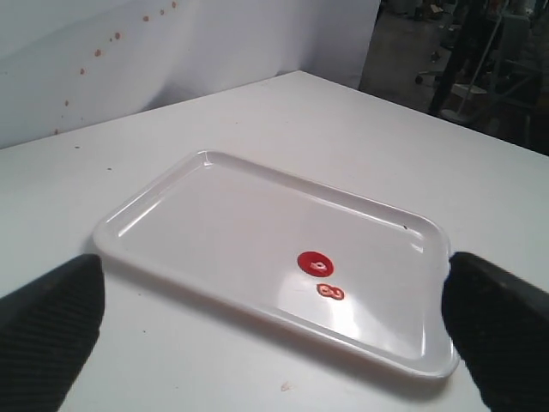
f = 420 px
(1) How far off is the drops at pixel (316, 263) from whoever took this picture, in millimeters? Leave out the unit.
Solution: 356
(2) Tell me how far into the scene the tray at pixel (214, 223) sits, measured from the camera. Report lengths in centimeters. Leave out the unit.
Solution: 37.9
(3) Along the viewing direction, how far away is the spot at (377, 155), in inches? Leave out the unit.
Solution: 22.4
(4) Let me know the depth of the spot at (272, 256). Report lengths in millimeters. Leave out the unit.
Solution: 352
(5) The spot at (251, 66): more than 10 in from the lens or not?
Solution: Yes.
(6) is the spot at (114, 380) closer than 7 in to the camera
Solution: No.
